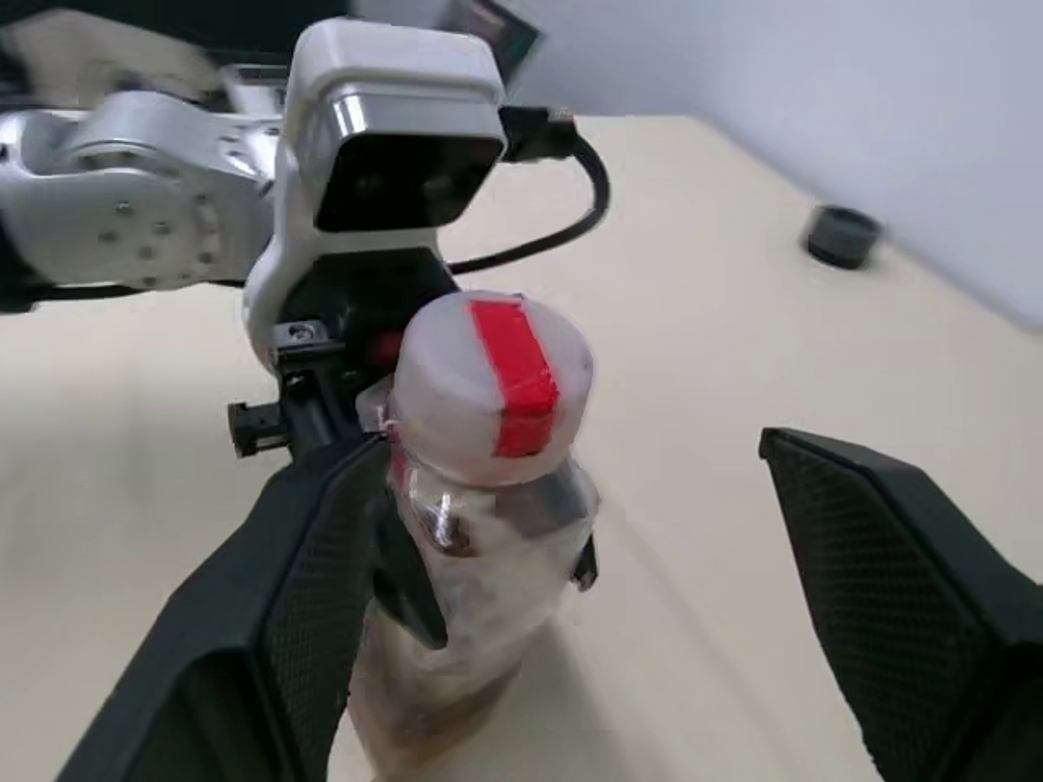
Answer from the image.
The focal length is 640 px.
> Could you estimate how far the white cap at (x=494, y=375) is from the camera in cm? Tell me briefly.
The white cap at (x=494, y=375) sits about 12.7 centimetres away.
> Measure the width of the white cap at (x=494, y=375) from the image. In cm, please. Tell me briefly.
4.0 centimetres, roughly.
